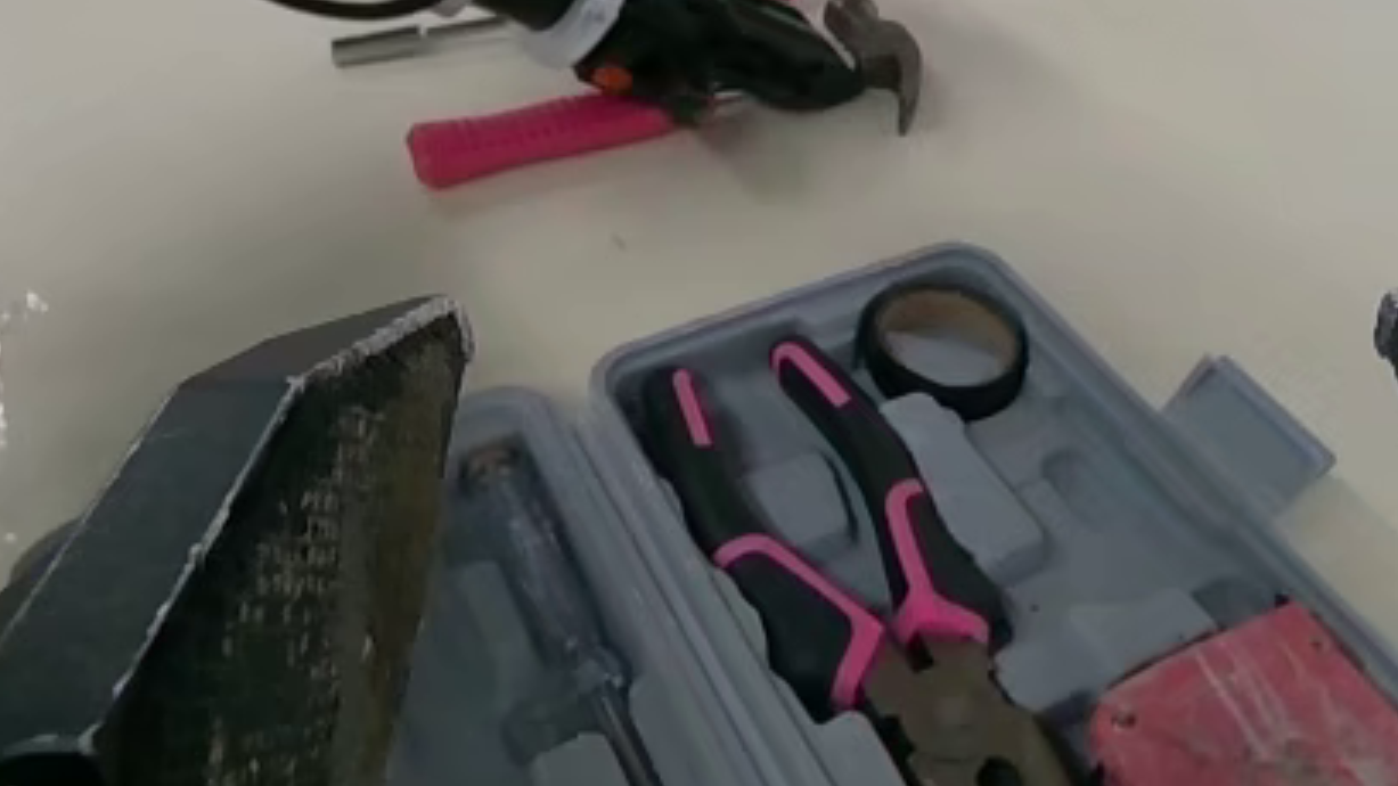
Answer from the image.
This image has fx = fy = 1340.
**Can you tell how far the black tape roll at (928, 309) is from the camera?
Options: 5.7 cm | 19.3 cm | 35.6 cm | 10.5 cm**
35.6 cm

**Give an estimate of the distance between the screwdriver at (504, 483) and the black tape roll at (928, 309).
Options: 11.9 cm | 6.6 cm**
11.9 cm

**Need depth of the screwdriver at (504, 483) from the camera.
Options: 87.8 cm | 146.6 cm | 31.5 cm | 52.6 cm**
31.5 cm

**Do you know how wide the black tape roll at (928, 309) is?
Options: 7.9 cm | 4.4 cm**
4.4 cm

